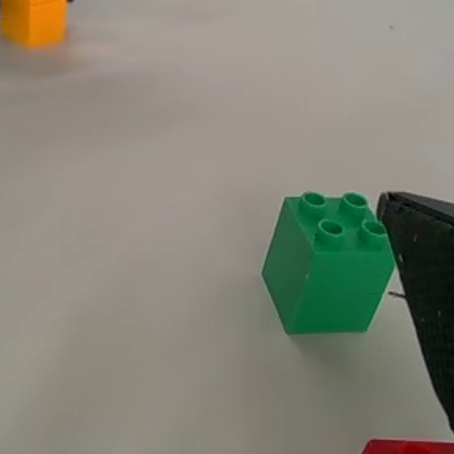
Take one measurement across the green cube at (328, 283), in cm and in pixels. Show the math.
Physical span ≈ 4.9 cm
Edges: (328, 196), (328, 333)
Span in the image = 333 - 196 = 137 px
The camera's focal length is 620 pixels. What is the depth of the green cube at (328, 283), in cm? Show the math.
Depth = focal length * physical span / span in the image = 620 * 4.9 / 137 = 22.2 cm
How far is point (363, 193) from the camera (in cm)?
30.6
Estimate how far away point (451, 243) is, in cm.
8.2
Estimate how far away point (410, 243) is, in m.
0.095
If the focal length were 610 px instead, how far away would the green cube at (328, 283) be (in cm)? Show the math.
Depth = focal length * physical span / span in the image = 610 * 4.9 / 137 = 21.8 cm
